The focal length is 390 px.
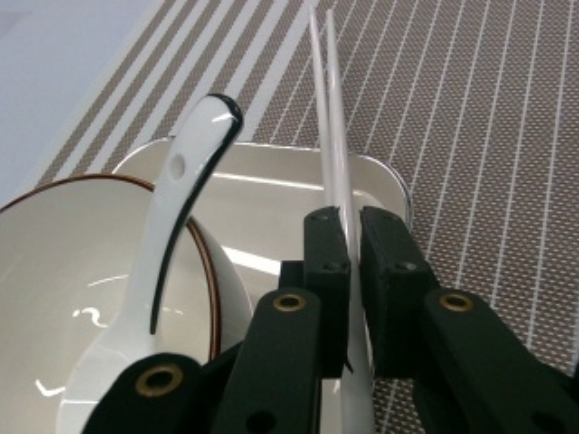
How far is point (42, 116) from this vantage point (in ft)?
0.959

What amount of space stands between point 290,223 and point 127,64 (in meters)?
0.196

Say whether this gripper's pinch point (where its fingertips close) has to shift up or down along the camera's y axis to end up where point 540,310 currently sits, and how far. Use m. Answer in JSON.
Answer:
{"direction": "down", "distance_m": 0.025}

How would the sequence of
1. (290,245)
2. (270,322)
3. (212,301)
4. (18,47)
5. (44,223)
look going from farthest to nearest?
1. (18,47)
2. (290,245)
3. (44,223)
4. (212,301)
5. (270,322)

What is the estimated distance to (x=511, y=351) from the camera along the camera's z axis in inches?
2.19

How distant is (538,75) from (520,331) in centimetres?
11.6

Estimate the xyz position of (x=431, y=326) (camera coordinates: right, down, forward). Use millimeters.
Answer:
(24, 19, 65)

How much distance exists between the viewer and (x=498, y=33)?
0.187 metres

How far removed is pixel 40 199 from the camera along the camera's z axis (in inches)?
5.29

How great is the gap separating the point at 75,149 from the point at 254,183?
0.140 meters

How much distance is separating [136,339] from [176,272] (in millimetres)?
27

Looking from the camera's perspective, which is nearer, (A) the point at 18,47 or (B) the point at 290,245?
(B) the point at 290,245

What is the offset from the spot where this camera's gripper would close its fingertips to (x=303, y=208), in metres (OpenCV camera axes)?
(-0.011, -0.010, 0.064)

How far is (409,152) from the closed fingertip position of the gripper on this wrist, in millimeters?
80

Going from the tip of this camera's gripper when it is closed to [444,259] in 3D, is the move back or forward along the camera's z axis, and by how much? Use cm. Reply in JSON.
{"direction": "forward", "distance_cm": 3.5}

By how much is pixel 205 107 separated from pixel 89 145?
18.9cm

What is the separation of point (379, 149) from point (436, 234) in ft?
0.164

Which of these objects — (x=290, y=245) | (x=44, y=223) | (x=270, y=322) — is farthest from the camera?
(x=290, y=245)

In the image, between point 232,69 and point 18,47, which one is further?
point 18,47

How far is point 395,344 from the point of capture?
76 millimetres

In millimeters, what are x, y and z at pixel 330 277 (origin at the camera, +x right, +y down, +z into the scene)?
(8, 12, 75)

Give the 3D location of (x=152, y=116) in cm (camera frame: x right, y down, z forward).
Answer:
(-8.3, -6.2, 24.8)

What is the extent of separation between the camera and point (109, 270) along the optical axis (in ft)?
0.487

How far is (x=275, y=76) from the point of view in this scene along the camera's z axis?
22.7 centimetres

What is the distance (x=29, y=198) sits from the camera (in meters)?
0.134

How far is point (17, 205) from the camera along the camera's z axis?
0.135 meters
